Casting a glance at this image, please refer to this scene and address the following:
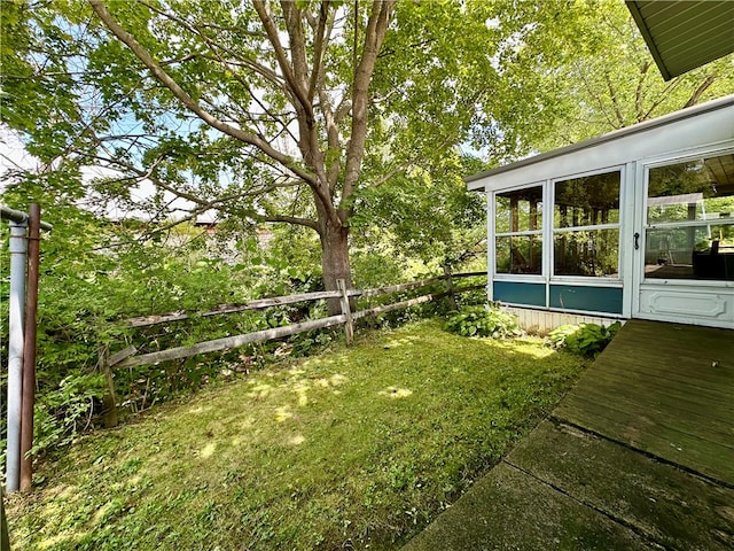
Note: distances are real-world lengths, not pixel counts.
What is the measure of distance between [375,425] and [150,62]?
4.16m

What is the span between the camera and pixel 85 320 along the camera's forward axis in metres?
2.49

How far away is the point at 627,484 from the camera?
4.17ft

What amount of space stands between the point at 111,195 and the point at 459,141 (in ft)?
22.7

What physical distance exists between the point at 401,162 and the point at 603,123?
10541 millimetres

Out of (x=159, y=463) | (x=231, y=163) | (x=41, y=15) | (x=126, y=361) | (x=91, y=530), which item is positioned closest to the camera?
(x=91, y=530)

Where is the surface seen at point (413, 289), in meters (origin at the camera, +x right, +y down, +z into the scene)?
(1.00, 0.31, 6.38)

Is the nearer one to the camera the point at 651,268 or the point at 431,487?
the point at 431,487

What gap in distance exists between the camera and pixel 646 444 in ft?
5.02

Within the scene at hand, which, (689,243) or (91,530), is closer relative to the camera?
(91,530)

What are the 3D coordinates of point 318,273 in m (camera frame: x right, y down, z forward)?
(-1.12, -0.04, 6.80)

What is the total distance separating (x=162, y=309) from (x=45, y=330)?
0.86 m

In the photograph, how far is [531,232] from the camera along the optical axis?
4.88 metres

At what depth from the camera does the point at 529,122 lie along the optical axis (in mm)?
7340

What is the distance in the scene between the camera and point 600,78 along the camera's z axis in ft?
34.7

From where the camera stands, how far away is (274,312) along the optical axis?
15.6 ft

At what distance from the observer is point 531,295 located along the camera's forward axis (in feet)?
16.1

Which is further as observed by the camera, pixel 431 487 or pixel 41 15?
pixel 41 15

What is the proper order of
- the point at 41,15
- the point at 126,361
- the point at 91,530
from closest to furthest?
the point at 91,530 < the point at 126,361 < the point at 41,15

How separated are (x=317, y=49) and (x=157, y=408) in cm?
408

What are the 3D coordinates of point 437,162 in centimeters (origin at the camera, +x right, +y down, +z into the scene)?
(165, -264, 692)

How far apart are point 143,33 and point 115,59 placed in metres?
0.62

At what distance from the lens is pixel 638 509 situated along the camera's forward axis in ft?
3.77
